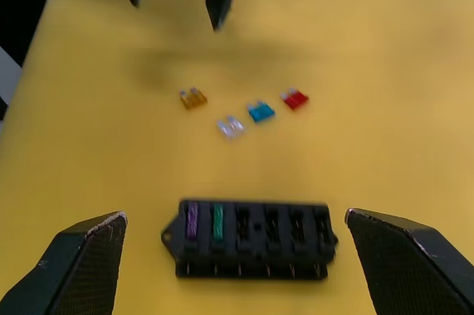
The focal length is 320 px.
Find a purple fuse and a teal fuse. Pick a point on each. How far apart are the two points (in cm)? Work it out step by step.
Purple fuse: pixel (193, 214), depth ≈ 18.2 cm
Teal fuse: pixel (218, 208), depth ≈ 18.4 cm
Gap across the image ≈ 1.5 cm
Depth gap = 18.4 − 18.2 = 0.2 cm
Distance = √(gap across the image² + depth gap²) = √(1.5² + 0.2²) = 1.5 cm
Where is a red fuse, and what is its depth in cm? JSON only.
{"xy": [292, 98], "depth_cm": 26.6}
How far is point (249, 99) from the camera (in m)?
0.263
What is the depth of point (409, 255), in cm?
7.2
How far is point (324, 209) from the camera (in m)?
0.190
